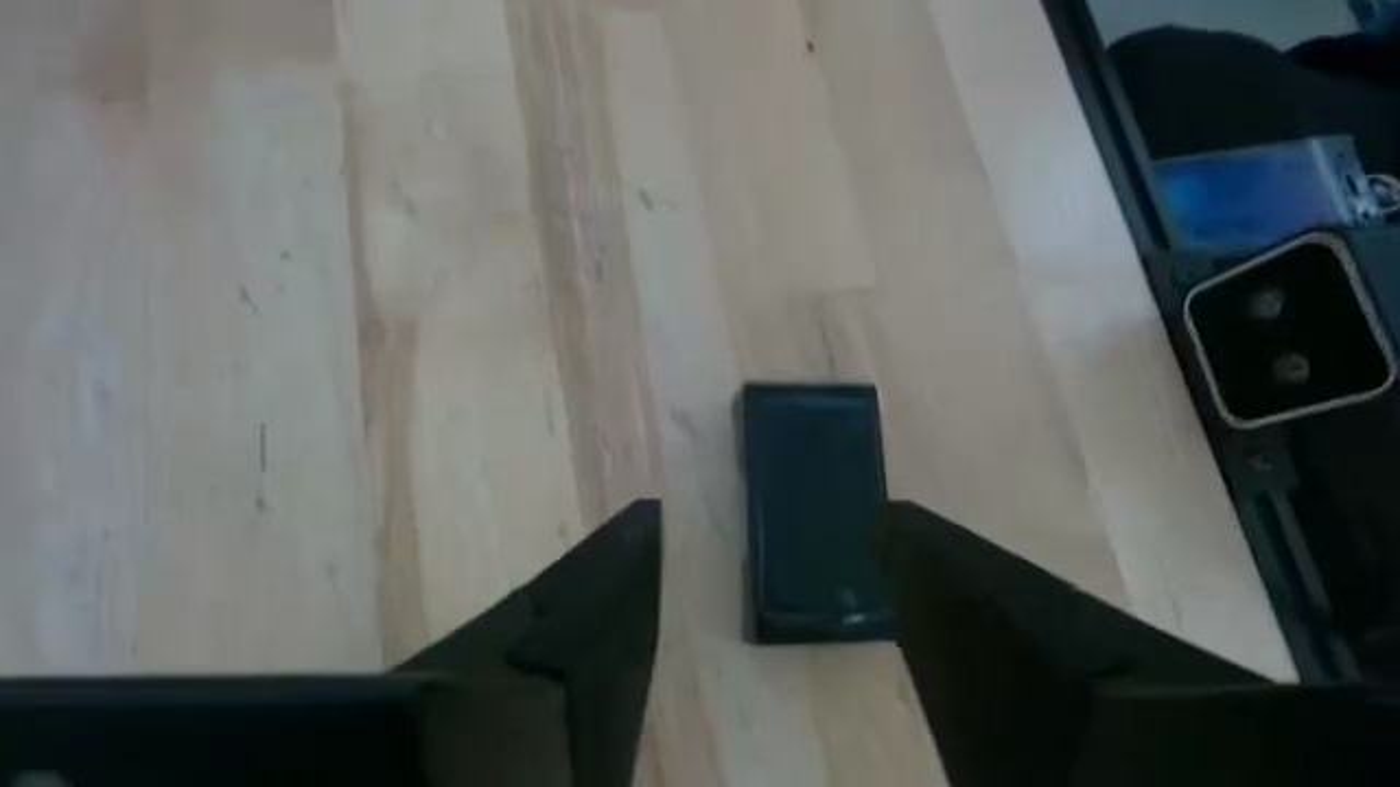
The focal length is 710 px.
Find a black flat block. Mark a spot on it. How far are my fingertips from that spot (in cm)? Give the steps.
Where the fingertips would meet: at (771, 524), depth ≈ 11.0 cm
Black flat block: at (814, 514), depth ≈ 16.6 cm
Forward = object depth - fingertip depth = 16.6 - 11.0 = 5.6 cm
Right of the fingertips ≈ 1.5 cm
Down from the fingertips ≈ 0.8 cm
Straight-line distance = sqrt(forward^2 + right^2 + down^2) = sqrt(5.6^2 + 1.5^2 + 0.8^2) = 5.9 cm
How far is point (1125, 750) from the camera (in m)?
0.054
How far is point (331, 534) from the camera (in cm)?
16.2
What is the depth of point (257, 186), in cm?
18.4
